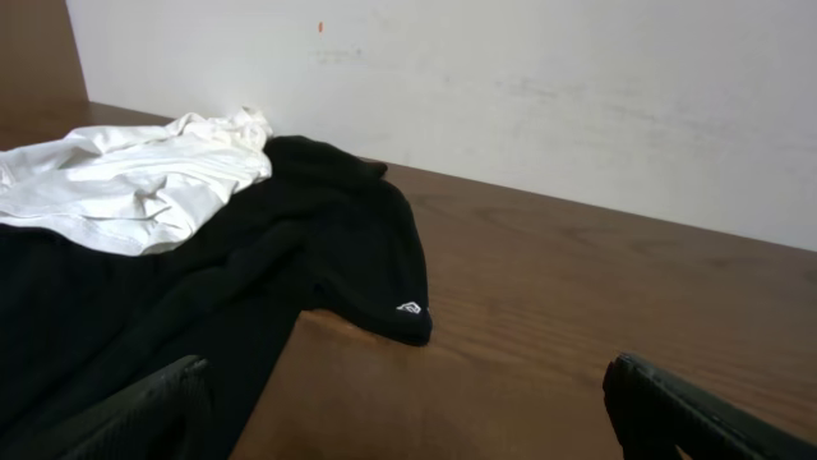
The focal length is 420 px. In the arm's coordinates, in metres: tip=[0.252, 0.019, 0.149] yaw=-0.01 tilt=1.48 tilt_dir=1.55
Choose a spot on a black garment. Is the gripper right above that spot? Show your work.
Black garment: at (308, 244)
Going straight down, the gripper lands: below the image
Offset right in the image ≈ -0.067 m
Offset up in the image ≈ 0.247 m
Image right, in the arm's axes = (cos(yaw), sin(yaw)) = (cos(-0.01), sin(-0.01)) = (1.000, -0.010)
Image up, in the arm's axes = (-sin(yaw), cos(yaw)) = (0.010, 1.000)
Move = offset right * image right + offset up * image up = -0.067 * (1.000, -0.010) + 0.247 * (0.010, 1.000) = (-0.065, 0.248) m
Goal = tip + move = (0.252, 0.019) + (-0.065, 0.248) = (0.187, 0.267) m
Length of the move = sqrt((-0.065)^2 + 0.248^2) = 0.256 m
Lined up (within 0.02 m)? 0.256 >= 0.02, so no
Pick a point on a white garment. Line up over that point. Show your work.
White garment: at (120, 185)
Going straight down, the gripper lands: below the image
Offset right in the image ≈ -0.241 m
Offset up in the image ≈ 0.268 m
Image right, in the arm's axes = (cos(yaw), sin(yaw)) = (cos(-0.01), sin(-0.01)) = (1.000, -0.010)
Image up, in the arm's axes = (-sin(yaw), cos(yaw)) = (0.010, 1.000)
Move = offset right * image right + offset up * image up = -0.241 * (1.000, -0.010) + 0.268 * (0.010, 1.000) = (-0.238, 0.270) m
Goal = tip + move = (0.252, 0.019) + (-0.238, 0.270) = (0.014, 0.289) m
Length of the move = sqrt((-0.238)^2 + 0.270^2) = 0.360 m
Already lined up (within 0.02 m)? 0.360 >= 0.02, so no
